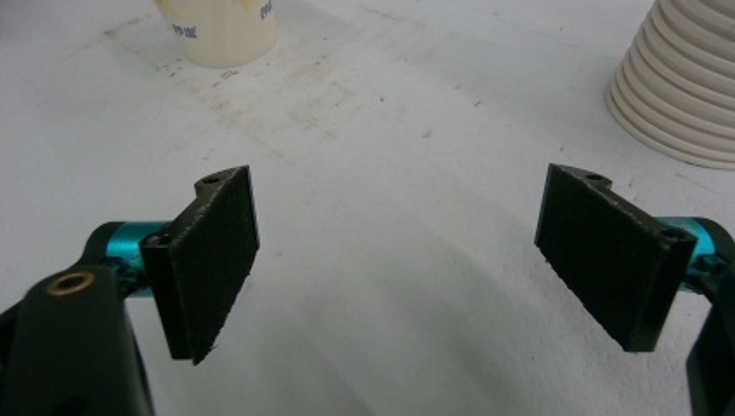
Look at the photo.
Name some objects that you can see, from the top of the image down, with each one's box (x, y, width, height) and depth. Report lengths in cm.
white ribbed container: [607, 0, 128, 170]; 13.9 cm
cream paper cup: [154, 0, 122, 68]; 18.5 cm

